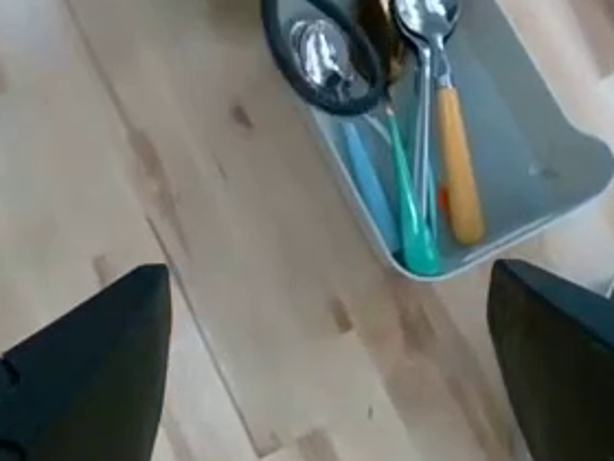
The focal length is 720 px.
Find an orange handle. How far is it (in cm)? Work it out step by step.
Location: (468, 225)
Edge pixels: (444, 86), (471, 244)
Size in the image = √((471 - 444)² + (244 - 86)²) = 160 px
True size ≈ 9.9 cm
Depth = focal length · true size / size in the image = 720 · 9.9 / 160 = 44.5 cm
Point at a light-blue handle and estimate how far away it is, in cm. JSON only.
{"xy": [360, 163], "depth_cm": 45.9}
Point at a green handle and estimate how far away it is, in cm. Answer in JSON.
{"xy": [419, 242], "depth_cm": 43.8}
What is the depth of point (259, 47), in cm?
48.4
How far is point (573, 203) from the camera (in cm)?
43.1
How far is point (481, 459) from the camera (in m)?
0.429
